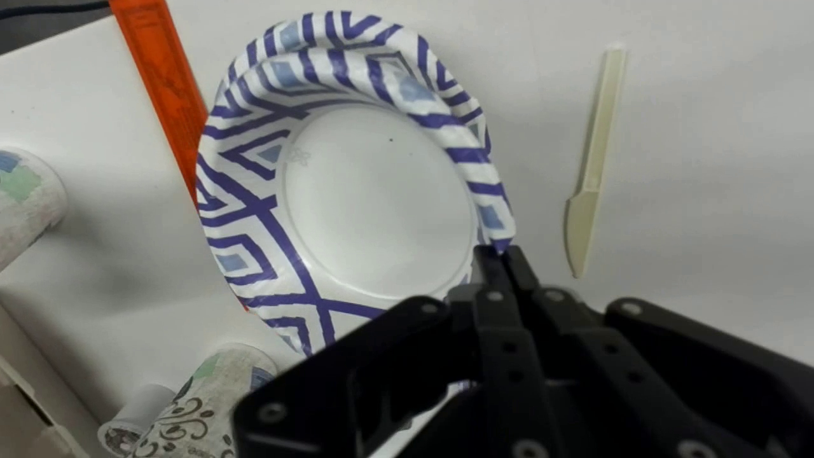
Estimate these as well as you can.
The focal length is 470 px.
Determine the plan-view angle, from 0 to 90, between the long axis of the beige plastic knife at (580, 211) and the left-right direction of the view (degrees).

88

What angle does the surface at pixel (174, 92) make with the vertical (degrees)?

83

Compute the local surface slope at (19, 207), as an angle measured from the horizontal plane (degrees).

85

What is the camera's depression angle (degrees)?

59

